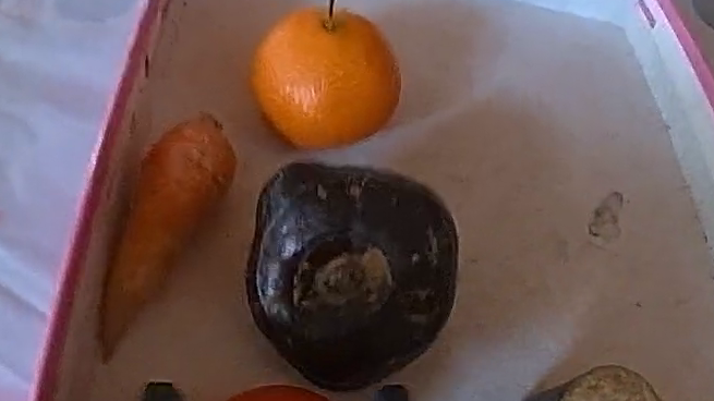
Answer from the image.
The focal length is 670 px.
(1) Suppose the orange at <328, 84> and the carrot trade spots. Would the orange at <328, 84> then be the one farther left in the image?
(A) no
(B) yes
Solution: (B) yes
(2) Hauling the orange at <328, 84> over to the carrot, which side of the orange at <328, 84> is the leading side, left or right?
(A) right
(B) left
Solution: (B) left
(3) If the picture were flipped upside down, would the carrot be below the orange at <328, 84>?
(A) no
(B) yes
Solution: (A) no
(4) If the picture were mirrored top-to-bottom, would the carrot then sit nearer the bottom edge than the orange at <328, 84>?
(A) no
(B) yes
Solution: (A) no
